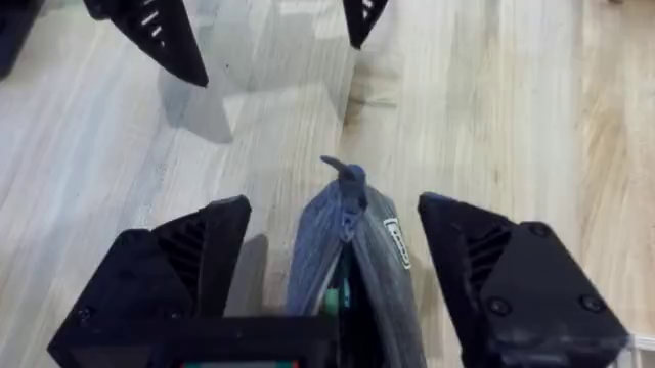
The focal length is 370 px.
**What depth does the camera see the spot at pixel (55, 93) at?
Options: 31.8 cm | 21.0 cm**
31.8 cm

**In this photo, does the spot at pixel (170, 308) lie less than 20 cm from the point the shot was taken from?
Options: No | Yes**
Yes

**Say how far the spot at pixel (440, 181) is from the spot at pixel (426, 44).
Options: 8.0 cm | 14.0 cm | 4.6 cm**
14.0 cm

**How far apart are the spot at pixel (55, 93) and the spot at pixel (170, 308) in real space, point to point?
Options: 29.8 cm | 45.9 cm | 70.6 cm | 19.4 cm**
29.8 cm

**Give the 3D distance separating the spot at pixel (201, 69) and the spot at pixel (89, 163).
Options: 5.4 cm | 9.0 cm | 14.9 cm**
14.9 cm

**Estimate how far from the lens the spot at pixel (34, 226) is.
Options: 45.7 cm | 28.8 cm**
28.8 cm

**How much extra depth does the spot at pixel (89, 163) have over the spot at pixel (201, 69)?
Options: 16.1 cm | 7.4 cm | 35.1 cm**
7.4 cm

